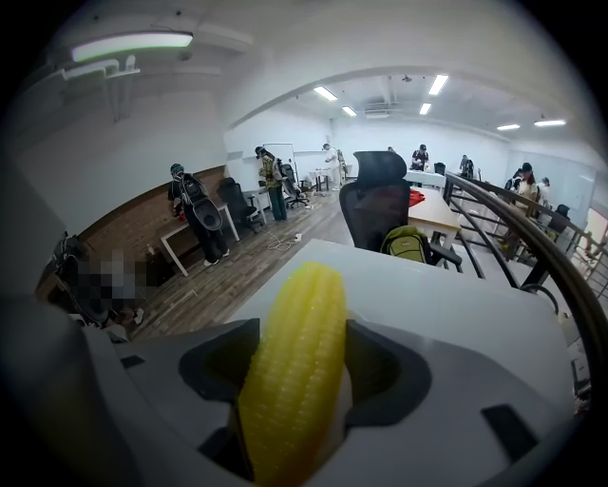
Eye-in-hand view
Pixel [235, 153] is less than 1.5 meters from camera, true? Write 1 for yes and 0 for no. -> 0
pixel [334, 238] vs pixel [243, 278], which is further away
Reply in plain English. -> Pixel [334, 238] is further.
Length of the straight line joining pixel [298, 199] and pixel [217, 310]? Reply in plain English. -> Best guess: 3.23 meters.
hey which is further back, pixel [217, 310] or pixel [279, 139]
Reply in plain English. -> My answer is pixel [279, 139].
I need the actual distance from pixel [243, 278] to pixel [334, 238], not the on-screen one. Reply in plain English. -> Roughly 1.39 meters.
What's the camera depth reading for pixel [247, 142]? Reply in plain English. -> 2.60 meters from the camera.
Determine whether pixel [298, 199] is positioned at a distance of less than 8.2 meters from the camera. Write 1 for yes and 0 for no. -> 1
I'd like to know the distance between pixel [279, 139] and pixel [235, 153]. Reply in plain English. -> 1.45 meters
